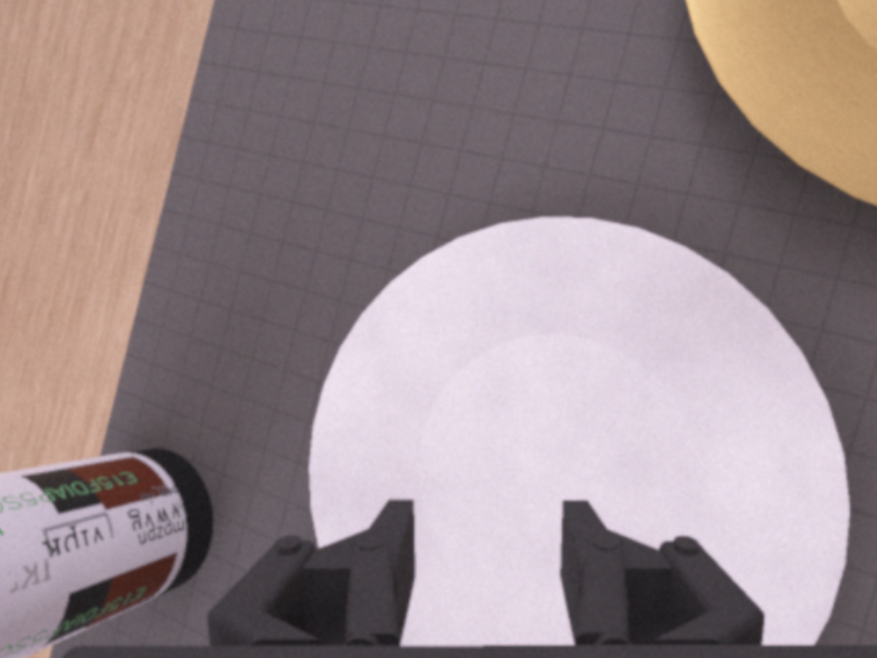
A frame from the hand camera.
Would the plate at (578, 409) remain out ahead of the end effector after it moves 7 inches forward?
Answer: no
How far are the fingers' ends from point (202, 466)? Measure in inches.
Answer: 7.1 inches
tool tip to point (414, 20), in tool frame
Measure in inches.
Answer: 1.2 inches to the left / 6.0 inches up / 5.4 inches forward
